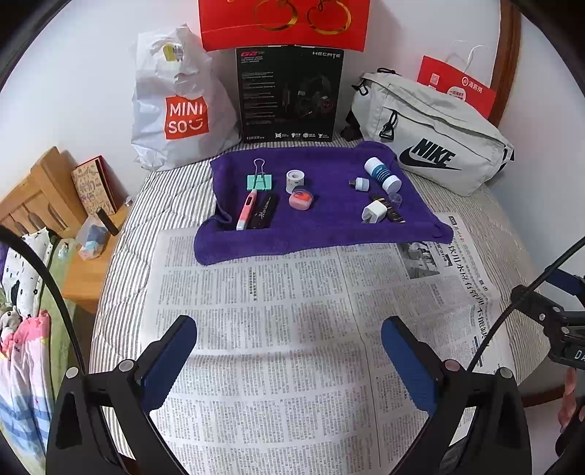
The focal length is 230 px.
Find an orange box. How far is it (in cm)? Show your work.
Position in the image: (302, 199)
Endpoints: (290, 194), (311, 204)
Size in the image = sqrt((311 - 290)^2 + (204 - 194)^2) = 23 px
Real size ≈ 3.5 cm
Distance = focal length * real size / size in the image = 230 * 3.5 / 23 = 35.0 cm
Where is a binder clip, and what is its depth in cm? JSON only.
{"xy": [260, 181], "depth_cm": 36.4}
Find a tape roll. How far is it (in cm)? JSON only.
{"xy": [295, 179], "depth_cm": 34.2}
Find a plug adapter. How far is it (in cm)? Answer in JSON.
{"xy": [373, 213], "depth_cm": 31.2}
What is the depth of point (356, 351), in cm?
22.5
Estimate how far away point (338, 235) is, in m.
0.296
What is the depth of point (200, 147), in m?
0.392
